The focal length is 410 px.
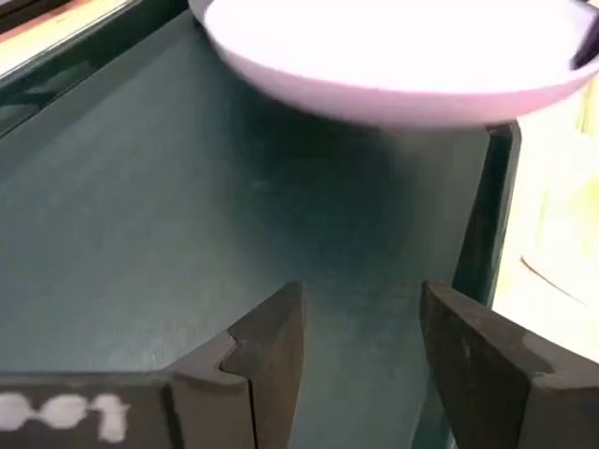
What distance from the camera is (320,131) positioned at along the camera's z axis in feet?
1.121

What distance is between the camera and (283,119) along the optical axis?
342mm

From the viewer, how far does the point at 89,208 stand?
265 mm

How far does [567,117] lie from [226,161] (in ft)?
1.259

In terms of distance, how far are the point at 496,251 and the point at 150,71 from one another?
1.014 feet

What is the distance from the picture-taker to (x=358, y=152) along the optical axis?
336 millimetres

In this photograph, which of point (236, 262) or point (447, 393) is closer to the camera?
point (447, 393)

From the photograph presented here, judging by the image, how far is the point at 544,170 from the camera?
0.376m

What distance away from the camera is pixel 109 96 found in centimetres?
31.9

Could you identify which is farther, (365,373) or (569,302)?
(569,302)

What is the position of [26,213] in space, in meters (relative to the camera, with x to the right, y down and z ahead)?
(-0.164, -0.006, 0.256)

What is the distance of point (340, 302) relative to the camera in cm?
25.9

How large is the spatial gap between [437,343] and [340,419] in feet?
0.502

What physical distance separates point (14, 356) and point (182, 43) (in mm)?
280

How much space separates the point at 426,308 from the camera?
0.099 m

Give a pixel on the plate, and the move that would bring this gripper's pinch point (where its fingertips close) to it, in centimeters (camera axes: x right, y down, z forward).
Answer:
(402, 56), offset (5.7, -14.3, 18.1)

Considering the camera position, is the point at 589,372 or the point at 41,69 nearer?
the point at 589,372

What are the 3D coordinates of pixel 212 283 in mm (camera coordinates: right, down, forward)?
(-53, 36, 252)
